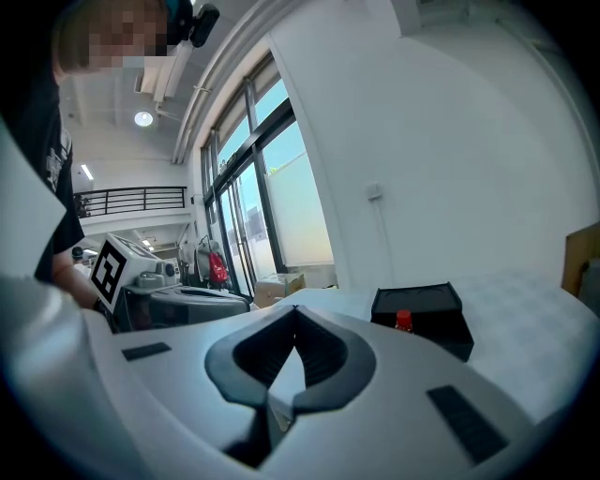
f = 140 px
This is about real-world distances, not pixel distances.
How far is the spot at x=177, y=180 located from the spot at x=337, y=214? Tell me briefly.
Looks like 5.51 m.
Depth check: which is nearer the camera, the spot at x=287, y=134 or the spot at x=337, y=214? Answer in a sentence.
It's the spot at x=337, y=214.
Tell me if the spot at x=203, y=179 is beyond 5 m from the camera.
no
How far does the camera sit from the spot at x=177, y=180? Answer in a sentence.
Its depth is about 3.76 m.
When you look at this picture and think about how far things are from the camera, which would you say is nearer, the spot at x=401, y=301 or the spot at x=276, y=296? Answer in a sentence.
That would be the spot at x=401, y=301.
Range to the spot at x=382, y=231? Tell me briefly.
0.78 m from the camera.
